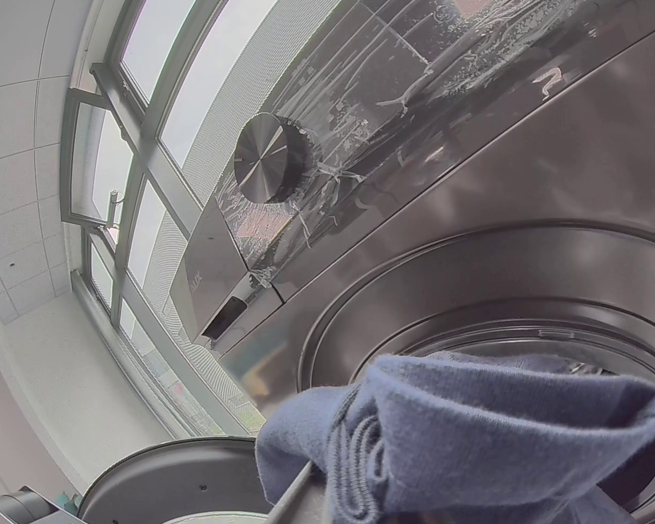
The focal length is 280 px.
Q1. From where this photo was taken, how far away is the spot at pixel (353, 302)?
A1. 203mm

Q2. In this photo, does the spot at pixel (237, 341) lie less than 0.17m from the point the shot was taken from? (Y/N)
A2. N

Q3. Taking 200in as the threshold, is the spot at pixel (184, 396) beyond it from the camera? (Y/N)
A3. N

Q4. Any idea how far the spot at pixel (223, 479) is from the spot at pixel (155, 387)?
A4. 3730mm

